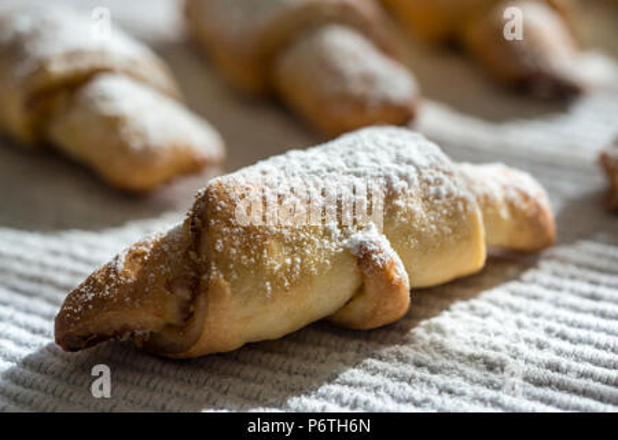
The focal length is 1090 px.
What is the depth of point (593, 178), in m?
0.26
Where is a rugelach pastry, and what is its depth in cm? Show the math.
Location: (306, 246)
Edge pixels: (55, 321), (537, 184)
Span in pixels = √((537 - 55)² + (321 - 184)²) = 501 px
Physical span ≈ 8.8 cm
Distance from the camera = focal length · physical span / span in pixels = 1090 · 8.8 / 501 = 19.1 cm
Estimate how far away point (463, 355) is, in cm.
19.6
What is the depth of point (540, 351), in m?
0.20
